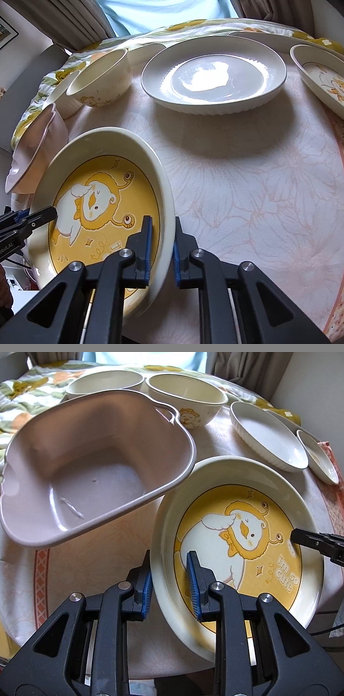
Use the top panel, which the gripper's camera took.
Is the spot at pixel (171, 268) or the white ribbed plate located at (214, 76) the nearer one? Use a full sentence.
Comparing the spot at pixel (171, 268) and the white ribbed plate located at (214, 76), the smaller distance from the camera belongs to the spot at pixel (171, 268).
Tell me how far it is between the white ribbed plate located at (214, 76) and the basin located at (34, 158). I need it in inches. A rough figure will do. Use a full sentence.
As the crow flies, the white ribbed plate located at (214, 76) to the basin located at (34, 158) is 10 inches.
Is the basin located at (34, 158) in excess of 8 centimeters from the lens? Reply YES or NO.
YES.
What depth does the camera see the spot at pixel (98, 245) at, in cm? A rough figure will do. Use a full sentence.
In camera coordinates, the spot at pixel (98, 245) has a depth of 13 centimeters.
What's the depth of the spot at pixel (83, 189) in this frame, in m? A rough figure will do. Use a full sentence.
Measured from the camera, the spot at pixel (83, 189) is 0.16 meters away.
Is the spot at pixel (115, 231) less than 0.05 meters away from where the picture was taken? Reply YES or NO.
NO.
